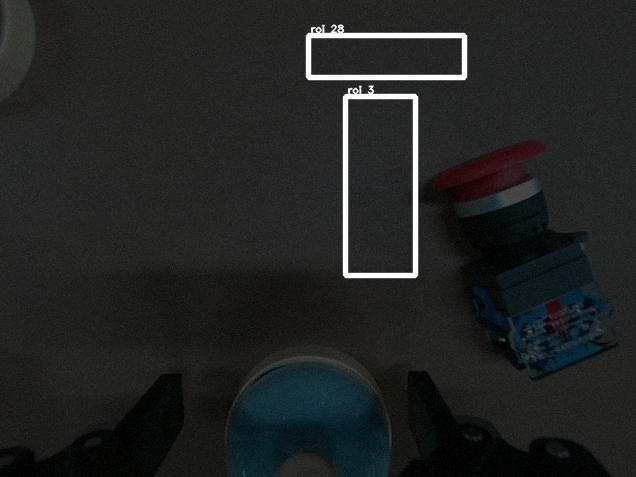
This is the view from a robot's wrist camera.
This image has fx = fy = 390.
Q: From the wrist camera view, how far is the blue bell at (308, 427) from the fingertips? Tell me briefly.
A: 3.7 centimetres from the fingertips.
